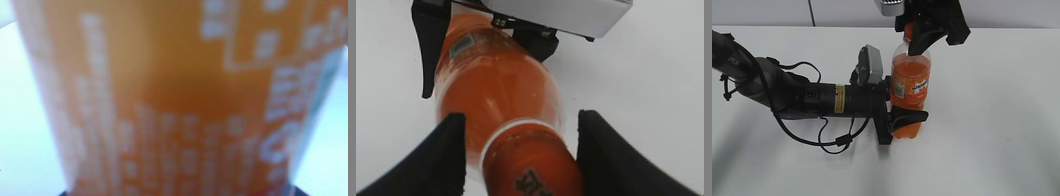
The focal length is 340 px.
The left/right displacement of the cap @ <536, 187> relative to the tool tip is 3 millimetres right.
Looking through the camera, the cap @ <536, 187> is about 89 millimetres away.
